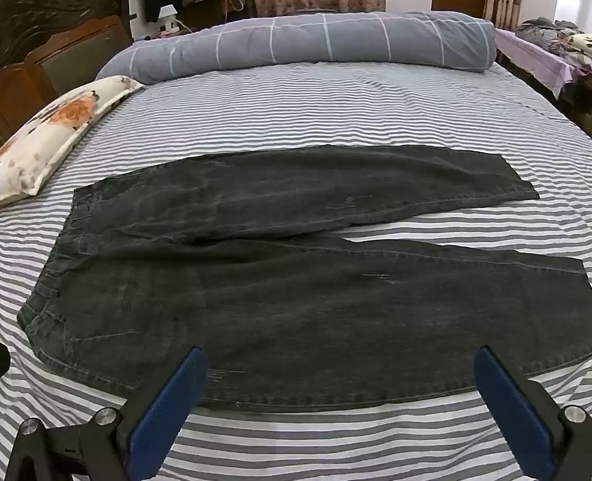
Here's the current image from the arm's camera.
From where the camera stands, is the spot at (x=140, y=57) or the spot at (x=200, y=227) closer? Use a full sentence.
Of the spot at (x=140, y=57) and the spot at (x=200, y=227), the camera is closer to the spot at (x=200, y=227).
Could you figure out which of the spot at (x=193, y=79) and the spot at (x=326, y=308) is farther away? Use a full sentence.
Of the two, the spot at (x=193, y=79) and the spot at (x=326, y=308), the farther is the spot at (x=193, y=79).
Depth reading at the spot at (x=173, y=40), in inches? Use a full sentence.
The camera is separated from the spot at (x=173, y=40) by 41.0 inches.
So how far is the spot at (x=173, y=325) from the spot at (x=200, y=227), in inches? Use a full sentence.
distance from the spot at (x=173, y=325) to the spot at (x=200, y=227) is roughly 5.7 inches
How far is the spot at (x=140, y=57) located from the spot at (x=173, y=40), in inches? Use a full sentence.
The real-world distance between the spot at (x=140, y=57) and the spot at (x=173, y=40) is approximately 5.7 inches.
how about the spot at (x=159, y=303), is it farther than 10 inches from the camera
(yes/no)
Yes
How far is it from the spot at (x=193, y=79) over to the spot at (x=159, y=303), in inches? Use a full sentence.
In the real scene, the spot at (x=193, y=79) and the spot at (x=159, y=303) are separated by 36.6 inches, point to point.
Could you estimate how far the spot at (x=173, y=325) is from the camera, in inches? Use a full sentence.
The depth of the spot at (x=173, y=325) is 13.8 inches.
